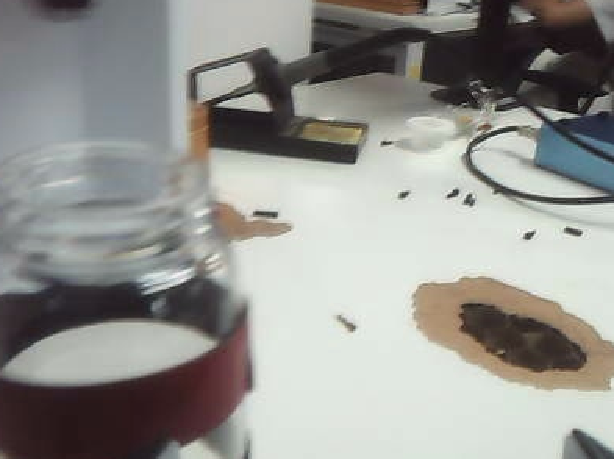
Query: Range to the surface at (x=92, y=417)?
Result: around 6.1 inches
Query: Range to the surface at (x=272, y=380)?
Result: around 12.7 inches
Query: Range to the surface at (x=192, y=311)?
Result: around 6.5 inches
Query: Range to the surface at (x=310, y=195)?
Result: around 20.7 inches
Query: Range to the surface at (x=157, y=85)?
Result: around 16.4 inches
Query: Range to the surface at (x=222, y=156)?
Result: around 23.6 inches
